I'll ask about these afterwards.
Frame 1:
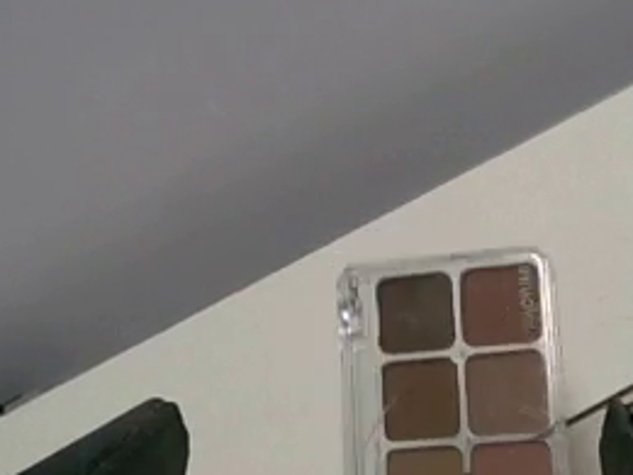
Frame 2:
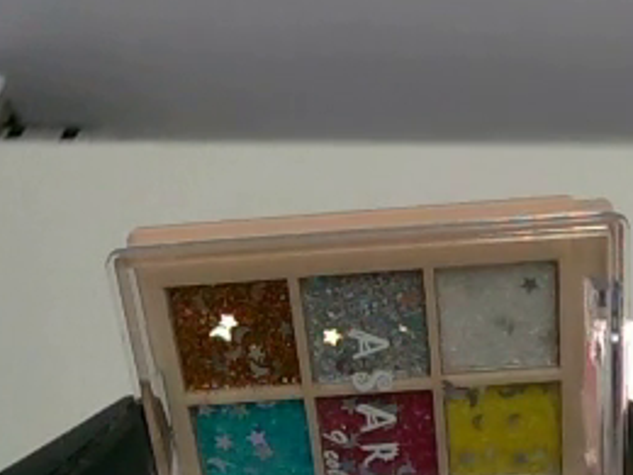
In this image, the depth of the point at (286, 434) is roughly 13.9 cm.
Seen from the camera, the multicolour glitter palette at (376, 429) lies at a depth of 13.8 cm.
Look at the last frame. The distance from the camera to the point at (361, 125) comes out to 48.9 cm.
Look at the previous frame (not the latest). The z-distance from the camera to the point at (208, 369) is 39.8 cm.
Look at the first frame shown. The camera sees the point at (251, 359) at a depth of 38.7 cm.
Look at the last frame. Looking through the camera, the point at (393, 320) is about 13.4 cm away.
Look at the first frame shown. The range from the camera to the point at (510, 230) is 35.5 cm.
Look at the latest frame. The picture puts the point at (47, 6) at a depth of 47.9 cm.
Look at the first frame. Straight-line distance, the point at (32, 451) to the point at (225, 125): 16.4 cm.
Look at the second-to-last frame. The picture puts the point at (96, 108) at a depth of 40.7 cm.
